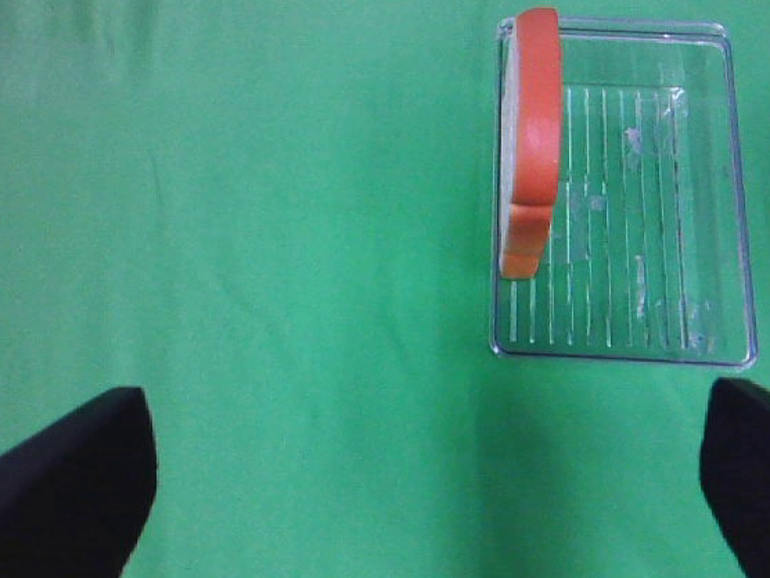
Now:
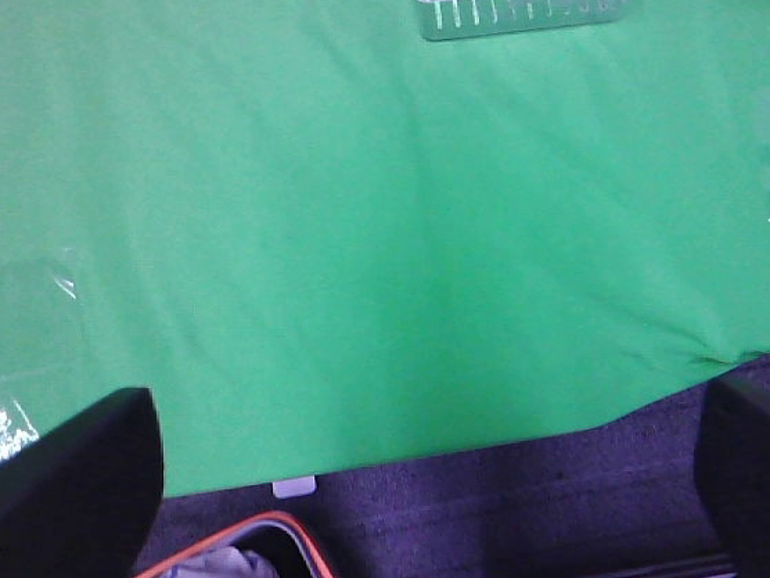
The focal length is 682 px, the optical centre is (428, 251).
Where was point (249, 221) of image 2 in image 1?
[292, 533]
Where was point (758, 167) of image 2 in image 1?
out of view
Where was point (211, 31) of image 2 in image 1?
[287, 305]
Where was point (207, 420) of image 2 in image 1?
out of view
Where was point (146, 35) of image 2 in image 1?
[222, 299]
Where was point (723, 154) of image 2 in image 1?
out of view
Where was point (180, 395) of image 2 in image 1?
out of view
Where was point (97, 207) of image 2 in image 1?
hidden
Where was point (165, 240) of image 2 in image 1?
[207, 541]
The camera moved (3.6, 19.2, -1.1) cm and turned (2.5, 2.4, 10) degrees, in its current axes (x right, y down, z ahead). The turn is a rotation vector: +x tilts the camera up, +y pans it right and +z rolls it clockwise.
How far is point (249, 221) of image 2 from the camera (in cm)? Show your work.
Match in image 1: (292, 533)
Lens distortion: small
Without the rotation = (292, 533) rotated by (-2.5, -2.4, -10) degrees = (314, 593)
Parallax in y = 593 - 221 = 372 px
Pixels from centre = 593 - 251 = 342 px
Depth = (focal length * move down - pixels from centre * move ahead) / parallax = (682 * 19.2 - 342 * (-1.1)) / 372 = (13094.4 - (-376.2)) / 372 = 13470.6 / 372 = 36.2 cm
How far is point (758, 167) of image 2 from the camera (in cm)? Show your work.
Match in image 1: out of view, so can't triangulate
Depth ~ 37.8 cm
